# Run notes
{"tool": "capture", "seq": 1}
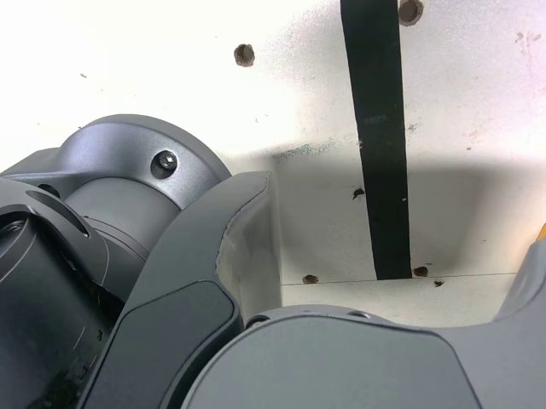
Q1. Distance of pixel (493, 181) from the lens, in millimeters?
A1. 152

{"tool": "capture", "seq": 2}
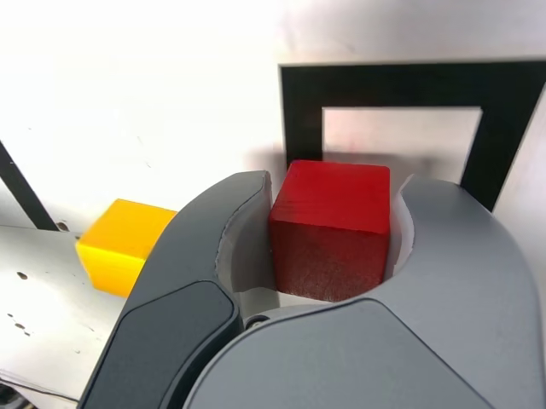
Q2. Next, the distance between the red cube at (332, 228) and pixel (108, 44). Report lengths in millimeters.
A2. 125

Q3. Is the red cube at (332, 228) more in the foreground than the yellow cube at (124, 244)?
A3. Yes

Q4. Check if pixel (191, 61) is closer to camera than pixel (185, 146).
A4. Yes

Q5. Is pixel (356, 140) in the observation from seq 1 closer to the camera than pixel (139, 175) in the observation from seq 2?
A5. Yes

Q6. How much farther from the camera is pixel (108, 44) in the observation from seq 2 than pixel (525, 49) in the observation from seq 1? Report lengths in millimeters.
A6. 23

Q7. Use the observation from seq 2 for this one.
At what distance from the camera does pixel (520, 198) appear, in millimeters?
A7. 147

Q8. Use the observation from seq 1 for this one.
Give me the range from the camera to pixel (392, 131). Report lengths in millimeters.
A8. 146

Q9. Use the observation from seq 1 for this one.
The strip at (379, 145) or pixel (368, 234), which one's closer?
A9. strip at (379, 145)

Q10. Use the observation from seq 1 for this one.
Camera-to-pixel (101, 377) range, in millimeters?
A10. 60

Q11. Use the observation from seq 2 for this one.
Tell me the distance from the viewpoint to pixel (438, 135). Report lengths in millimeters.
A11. 138

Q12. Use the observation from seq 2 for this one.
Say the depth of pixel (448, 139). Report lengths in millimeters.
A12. 138

